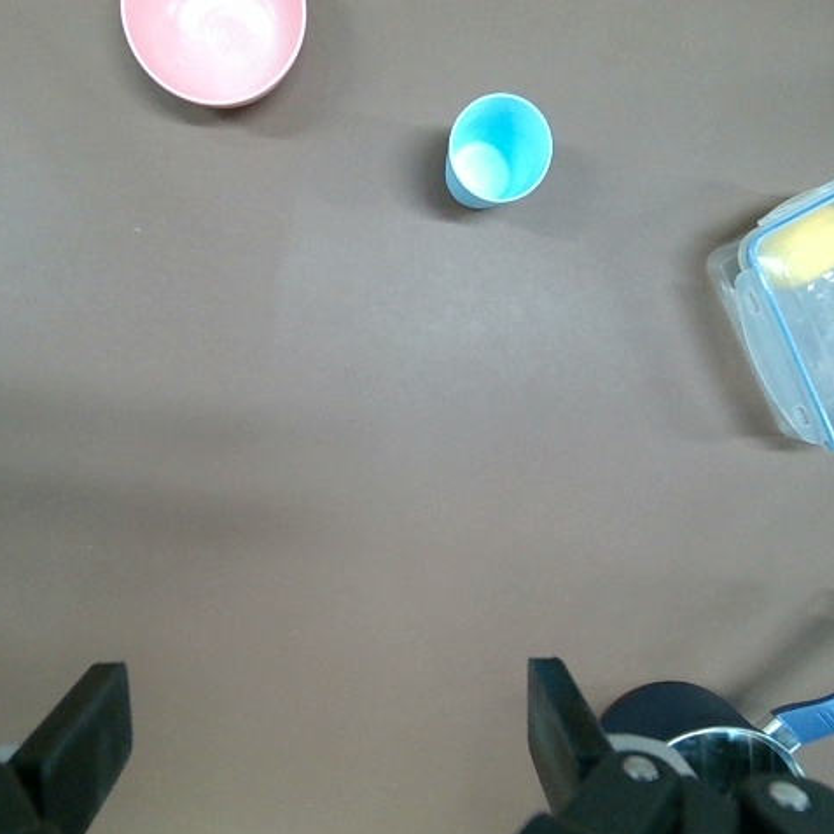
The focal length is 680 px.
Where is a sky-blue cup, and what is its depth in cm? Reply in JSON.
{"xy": [497, 151], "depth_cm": 53.5}
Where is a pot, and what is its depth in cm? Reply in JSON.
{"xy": [679, 724], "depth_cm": 56.6}
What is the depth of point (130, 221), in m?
0.562
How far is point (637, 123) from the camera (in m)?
0.572
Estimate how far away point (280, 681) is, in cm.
62.7
